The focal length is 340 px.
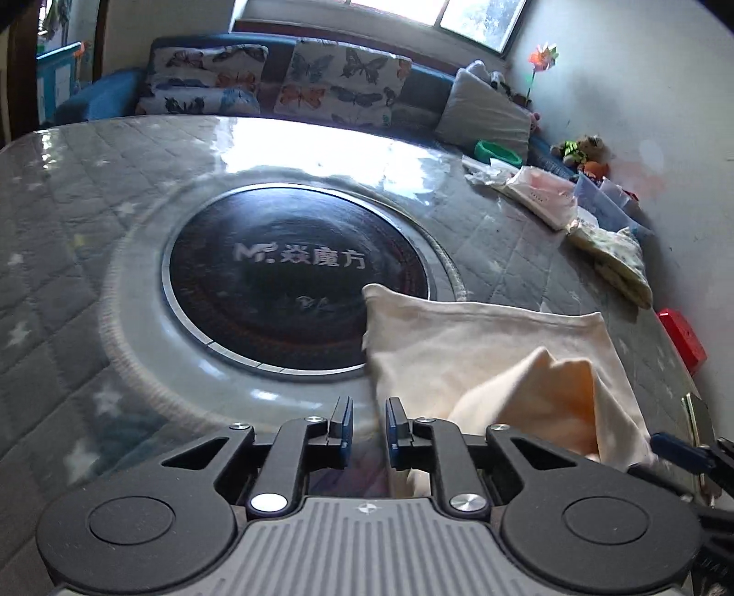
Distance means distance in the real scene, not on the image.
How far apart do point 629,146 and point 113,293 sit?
2168 millimetres

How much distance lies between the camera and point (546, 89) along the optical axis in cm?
176.7

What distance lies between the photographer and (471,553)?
0.153 ft

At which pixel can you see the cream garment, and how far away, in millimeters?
(482, 349), 250 millimeters

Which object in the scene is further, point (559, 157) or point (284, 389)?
point (559, 157)

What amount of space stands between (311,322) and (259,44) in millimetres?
1780

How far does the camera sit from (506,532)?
0.05 metres

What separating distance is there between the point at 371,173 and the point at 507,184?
0.840 feet

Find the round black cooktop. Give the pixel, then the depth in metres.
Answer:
(294, 275), 0.265 metres

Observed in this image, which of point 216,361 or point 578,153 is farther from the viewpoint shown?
point 578,153

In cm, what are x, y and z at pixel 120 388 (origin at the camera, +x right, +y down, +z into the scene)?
(-14.9, 3.9, 16.2)

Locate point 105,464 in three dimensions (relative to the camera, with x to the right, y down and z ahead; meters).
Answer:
(-0.144, 0.077, 0.132)

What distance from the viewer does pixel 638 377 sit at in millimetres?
320

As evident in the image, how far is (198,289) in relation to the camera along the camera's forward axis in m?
0.23

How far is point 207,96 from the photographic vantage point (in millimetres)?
1170

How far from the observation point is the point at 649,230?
1202 mm

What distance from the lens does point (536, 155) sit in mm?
1729

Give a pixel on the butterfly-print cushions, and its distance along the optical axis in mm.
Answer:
(340,83), 1398 mm

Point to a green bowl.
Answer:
(498,154)

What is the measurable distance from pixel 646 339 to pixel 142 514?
56.9 centimetres

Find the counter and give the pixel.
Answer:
[69, 239]

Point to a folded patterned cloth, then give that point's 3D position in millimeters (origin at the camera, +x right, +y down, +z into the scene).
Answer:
(617, 262), at (392, -95, 430)

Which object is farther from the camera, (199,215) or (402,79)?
(402,79)
